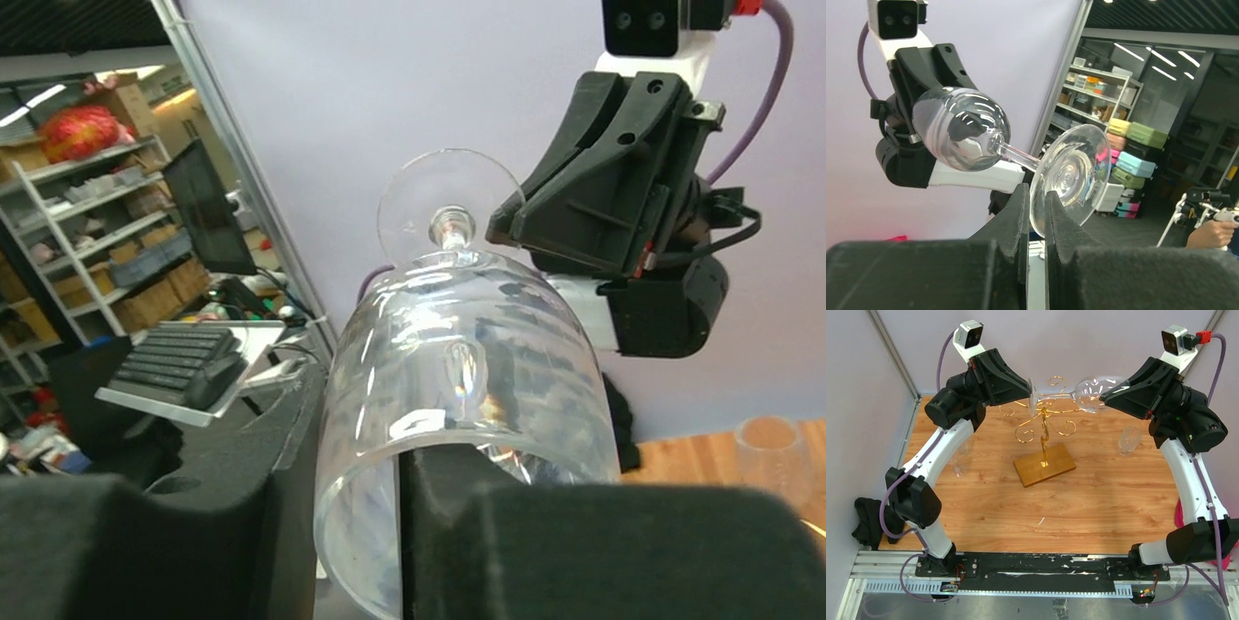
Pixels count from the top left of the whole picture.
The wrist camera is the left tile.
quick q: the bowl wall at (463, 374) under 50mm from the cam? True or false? false
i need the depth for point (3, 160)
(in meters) 3.701m
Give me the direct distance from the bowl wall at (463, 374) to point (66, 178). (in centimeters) 485.1cm
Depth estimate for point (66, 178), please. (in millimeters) 4050mm
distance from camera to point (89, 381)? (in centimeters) 249.7cm
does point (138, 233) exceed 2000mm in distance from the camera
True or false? true
